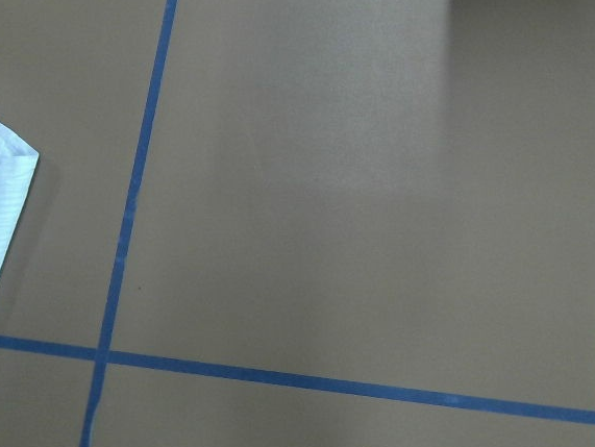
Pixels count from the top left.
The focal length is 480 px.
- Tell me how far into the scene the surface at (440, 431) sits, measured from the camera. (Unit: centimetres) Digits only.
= 37.3
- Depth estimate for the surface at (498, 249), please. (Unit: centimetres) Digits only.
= 39.2
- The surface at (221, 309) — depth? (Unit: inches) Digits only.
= 15.6
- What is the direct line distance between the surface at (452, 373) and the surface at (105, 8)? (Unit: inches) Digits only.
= 17.5
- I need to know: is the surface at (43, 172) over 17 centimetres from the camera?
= yes
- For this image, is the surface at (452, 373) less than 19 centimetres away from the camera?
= no
